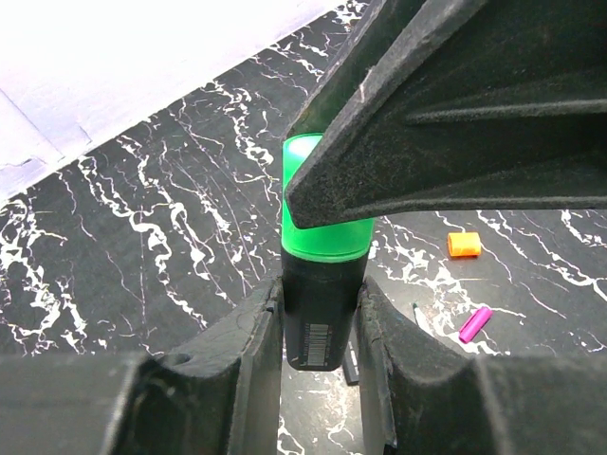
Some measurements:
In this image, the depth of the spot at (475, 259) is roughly 434 mm.
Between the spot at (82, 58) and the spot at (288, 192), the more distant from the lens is the spot at (82, 58).
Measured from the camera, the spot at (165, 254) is 492 mm away.
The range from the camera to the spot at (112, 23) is 523 mm.
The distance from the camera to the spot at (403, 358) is 72 mm.
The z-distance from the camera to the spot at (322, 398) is 385 mm.
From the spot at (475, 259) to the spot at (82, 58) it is 533 mm.
